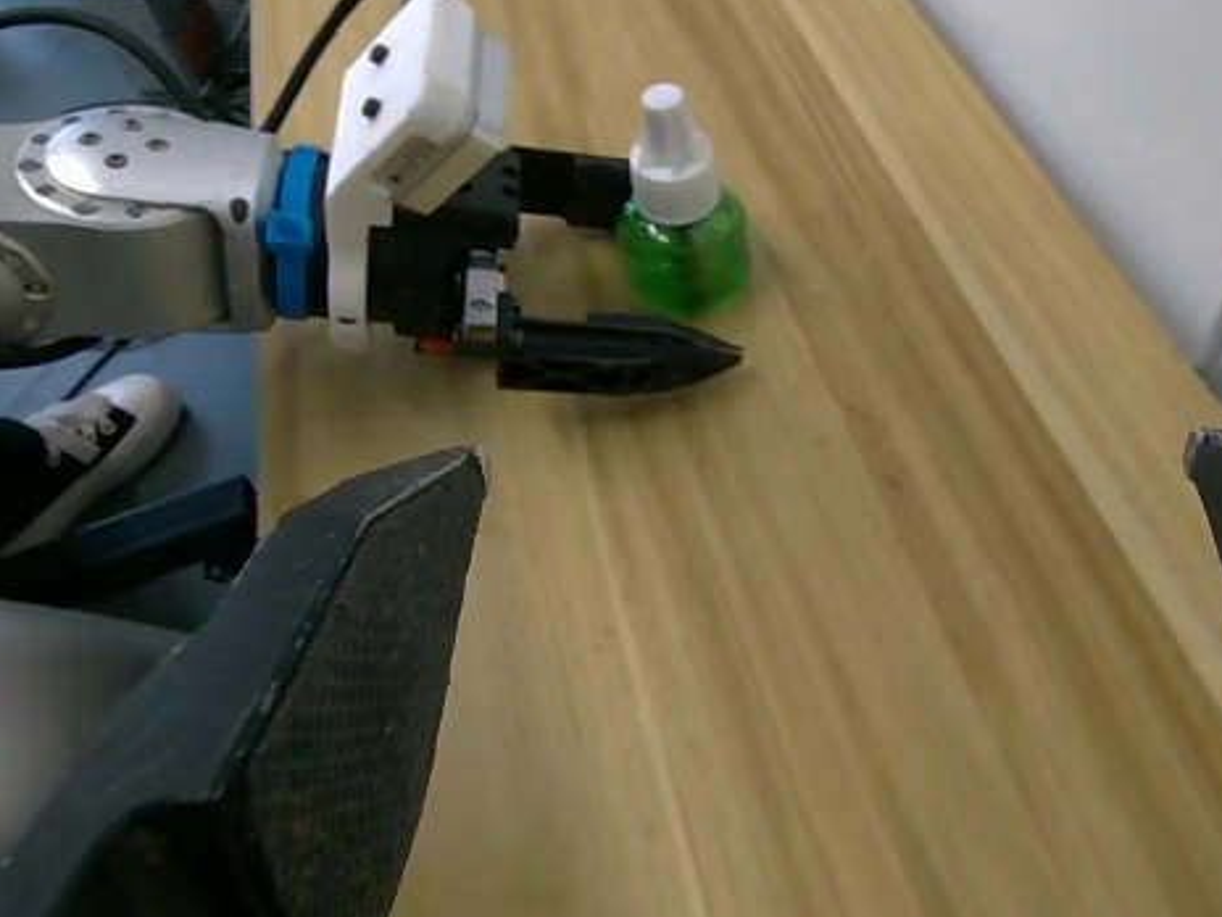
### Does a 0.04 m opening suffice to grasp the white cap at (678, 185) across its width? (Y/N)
Y

